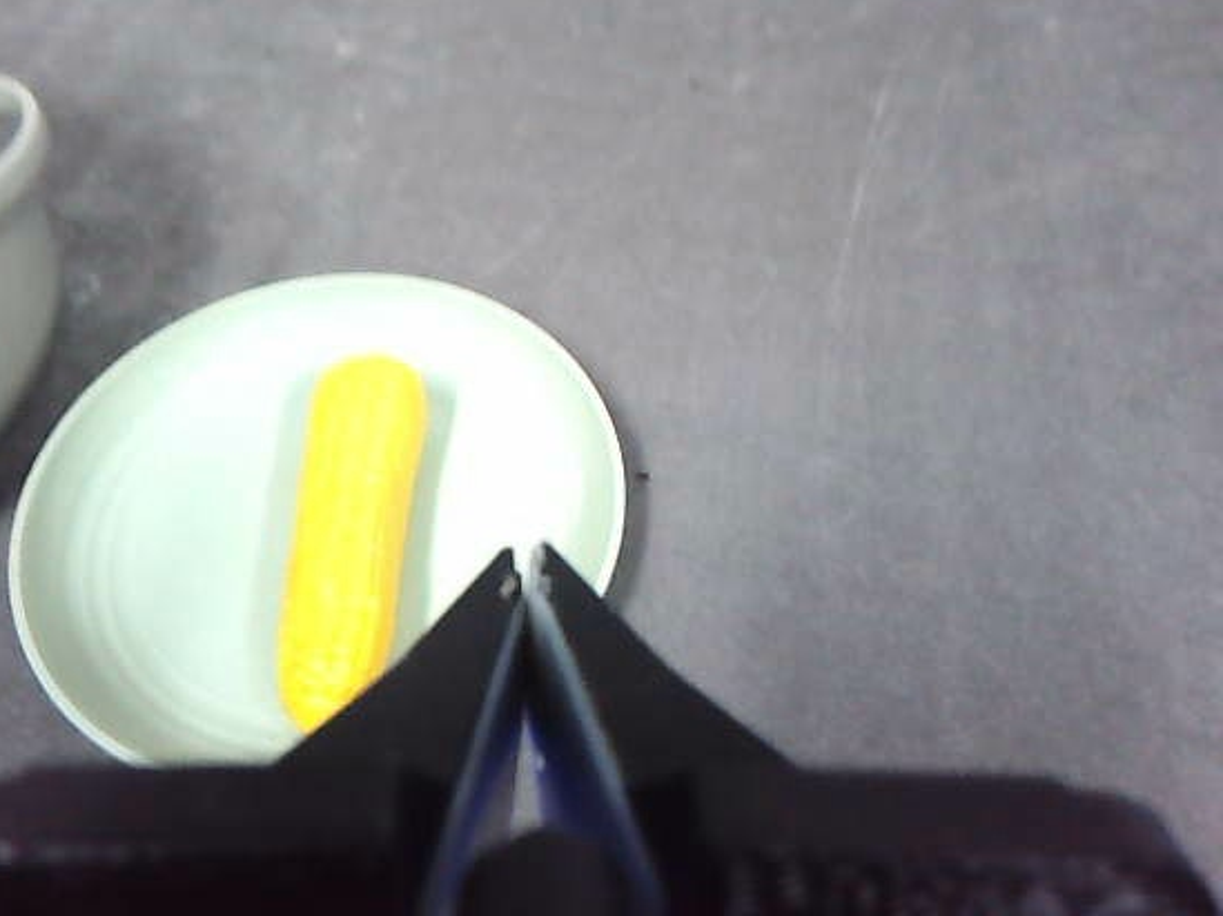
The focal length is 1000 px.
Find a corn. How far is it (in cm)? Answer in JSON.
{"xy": [368, 402], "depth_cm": 34.1}
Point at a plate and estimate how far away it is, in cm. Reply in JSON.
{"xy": [157, 509], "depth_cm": 35.8}
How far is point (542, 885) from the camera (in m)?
0.081
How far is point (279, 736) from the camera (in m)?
0.307
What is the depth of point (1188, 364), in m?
0.398
